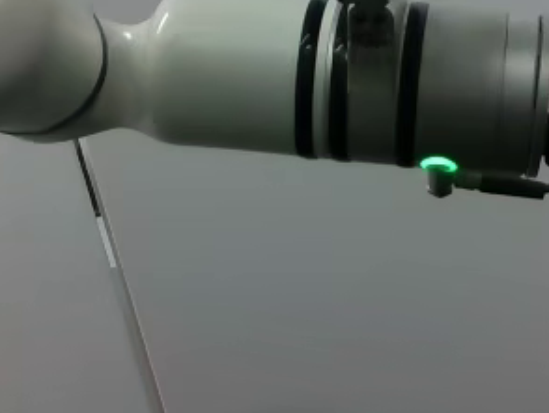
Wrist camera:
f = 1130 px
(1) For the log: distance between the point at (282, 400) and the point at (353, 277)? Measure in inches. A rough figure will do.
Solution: 4
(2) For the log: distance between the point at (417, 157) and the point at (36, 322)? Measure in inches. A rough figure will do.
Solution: 17
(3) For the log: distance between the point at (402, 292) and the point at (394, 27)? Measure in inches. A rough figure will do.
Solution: 17
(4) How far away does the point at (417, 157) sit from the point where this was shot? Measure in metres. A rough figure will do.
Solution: 0.39
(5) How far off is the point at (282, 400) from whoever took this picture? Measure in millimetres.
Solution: 774
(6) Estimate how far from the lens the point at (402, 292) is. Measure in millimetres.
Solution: 801
